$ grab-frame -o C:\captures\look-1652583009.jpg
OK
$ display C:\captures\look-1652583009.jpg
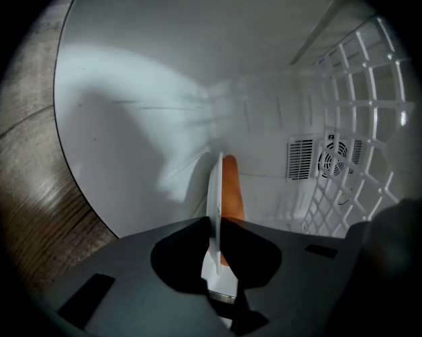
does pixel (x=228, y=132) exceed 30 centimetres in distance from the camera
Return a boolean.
False
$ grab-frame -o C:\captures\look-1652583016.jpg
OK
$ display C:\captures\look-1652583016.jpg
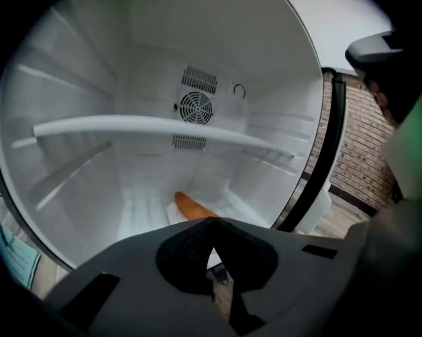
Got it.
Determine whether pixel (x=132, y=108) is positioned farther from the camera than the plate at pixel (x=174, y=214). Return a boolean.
False
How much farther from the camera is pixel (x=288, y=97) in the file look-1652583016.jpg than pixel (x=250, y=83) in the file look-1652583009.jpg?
4.5 centimetres.
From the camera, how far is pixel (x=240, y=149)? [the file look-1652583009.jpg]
20.1 centimetres.
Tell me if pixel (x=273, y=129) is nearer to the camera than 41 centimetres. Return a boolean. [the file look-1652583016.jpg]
True
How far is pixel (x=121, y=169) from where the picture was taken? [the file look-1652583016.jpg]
19.0 centimetres.
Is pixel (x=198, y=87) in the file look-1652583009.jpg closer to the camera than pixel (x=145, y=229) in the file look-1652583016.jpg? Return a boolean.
True
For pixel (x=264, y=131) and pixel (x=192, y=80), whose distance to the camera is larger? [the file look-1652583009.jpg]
Pixel (x=264, y=131).
